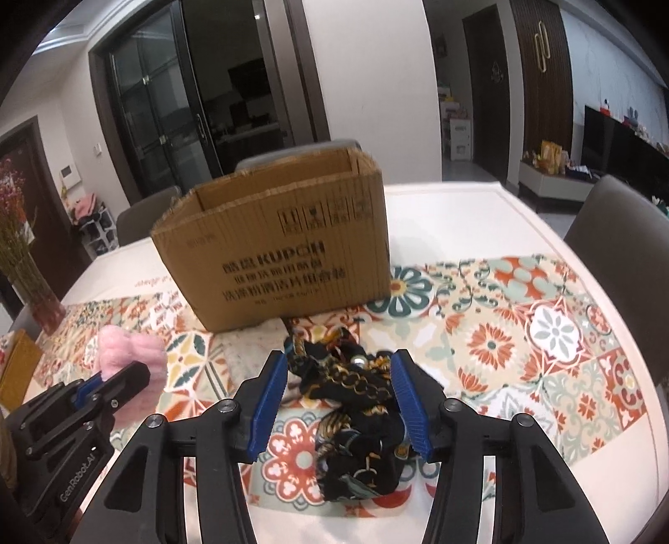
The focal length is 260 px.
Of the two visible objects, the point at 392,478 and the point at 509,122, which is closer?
the point at 392,478

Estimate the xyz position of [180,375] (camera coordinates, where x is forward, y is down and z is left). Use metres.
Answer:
(0.258, 0.106, 0.193)

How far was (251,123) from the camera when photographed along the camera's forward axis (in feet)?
9.560

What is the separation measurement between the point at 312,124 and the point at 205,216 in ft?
4.126

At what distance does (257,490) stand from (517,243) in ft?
1.525

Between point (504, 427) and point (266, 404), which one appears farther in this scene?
point (266, 404)

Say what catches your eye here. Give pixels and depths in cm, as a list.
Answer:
- crumpled black patterned scarf [359, 418]: 14.6 cm

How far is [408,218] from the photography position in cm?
43.4

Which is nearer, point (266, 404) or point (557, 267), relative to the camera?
point (266, 404)

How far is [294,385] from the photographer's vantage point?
220mm

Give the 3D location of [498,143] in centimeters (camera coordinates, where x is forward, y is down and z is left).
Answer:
(212.8, -161.3, -177.5)

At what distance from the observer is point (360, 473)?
12.2 cm

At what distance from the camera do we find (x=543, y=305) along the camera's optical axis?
0.242m

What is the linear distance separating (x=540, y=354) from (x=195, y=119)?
180.4 centimetres

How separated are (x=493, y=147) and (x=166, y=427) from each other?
3.325 meters

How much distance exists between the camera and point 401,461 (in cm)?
13.4

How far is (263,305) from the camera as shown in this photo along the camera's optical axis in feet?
0.904

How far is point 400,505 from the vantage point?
0.137 metres
